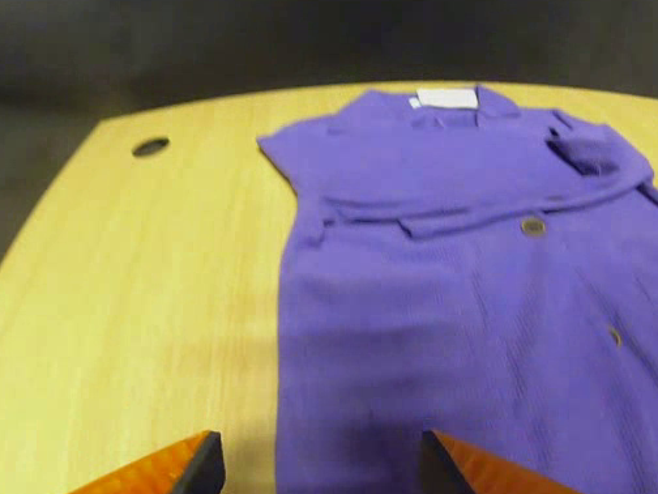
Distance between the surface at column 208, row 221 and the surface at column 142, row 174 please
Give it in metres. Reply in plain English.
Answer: The real-world distance between the surface at column 208, row 221 and the surface at column 142, row 174 is approximately 0.177m.
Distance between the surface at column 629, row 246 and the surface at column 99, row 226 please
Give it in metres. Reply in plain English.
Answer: The real-world distance between the surface at column 629, row 246 and the surface at column 99, row 226 is approximately 0.557m.
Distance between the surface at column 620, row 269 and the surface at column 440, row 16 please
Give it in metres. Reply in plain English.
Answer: The real-world distance between the surface at column 620, row 269 and the surface at column 440, row 16 is approximately 0.492m.
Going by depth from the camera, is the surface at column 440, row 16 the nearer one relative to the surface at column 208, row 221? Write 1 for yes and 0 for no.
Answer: 0
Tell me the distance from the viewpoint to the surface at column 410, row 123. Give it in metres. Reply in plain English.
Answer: The distance from the camera to the surface at column 410, row 123 is 0.527m.
